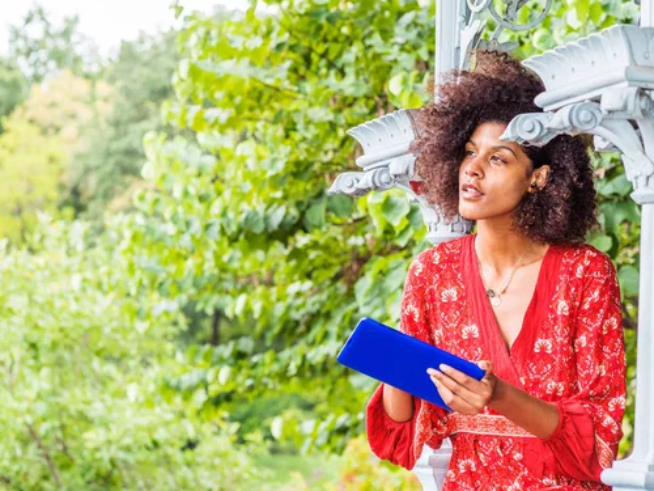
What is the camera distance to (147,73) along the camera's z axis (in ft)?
77.2

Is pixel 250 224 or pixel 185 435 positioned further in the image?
pixel 185 435

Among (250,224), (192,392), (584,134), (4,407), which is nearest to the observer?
(584,134)

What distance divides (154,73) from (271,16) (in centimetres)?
1781

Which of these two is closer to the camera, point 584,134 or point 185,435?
point 584,134

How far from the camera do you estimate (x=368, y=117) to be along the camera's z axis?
5824 mm

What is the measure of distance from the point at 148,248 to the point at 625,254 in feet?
8.48

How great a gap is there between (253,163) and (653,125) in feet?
12.7

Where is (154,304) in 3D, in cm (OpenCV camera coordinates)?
(-92, 32, 704)

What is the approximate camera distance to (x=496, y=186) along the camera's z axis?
2481mm

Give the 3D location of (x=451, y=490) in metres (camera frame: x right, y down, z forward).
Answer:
(0.24, 0.47, 2.50)

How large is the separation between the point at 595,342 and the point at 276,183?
3491 mm

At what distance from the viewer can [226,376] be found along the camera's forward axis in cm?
645

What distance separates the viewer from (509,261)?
2508 millimetres

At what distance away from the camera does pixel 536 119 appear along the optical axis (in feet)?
7.14

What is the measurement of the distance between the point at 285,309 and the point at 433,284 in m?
3.82

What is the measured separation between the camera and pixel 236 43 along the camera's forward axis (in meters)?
6.14

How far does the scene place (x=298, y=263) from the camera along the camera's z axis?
6.31 meters

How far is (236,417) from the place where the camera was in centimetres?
2139

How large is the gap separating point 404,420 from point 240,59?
12.2 ft

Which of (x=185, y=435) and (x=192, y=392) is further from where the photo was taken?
(x=185, y=435)

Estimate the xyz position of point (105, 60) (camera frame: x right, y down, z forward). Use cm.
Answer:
(-493, -410, 2924)

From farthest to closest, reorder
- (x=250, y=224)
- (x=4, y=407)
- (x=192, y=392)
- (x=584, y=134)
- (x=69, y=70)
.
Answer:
(x=69, y=70) → (x=4, y=407) → (x=192, y=392) → (x=250, y=224) → (x=584, y=134)
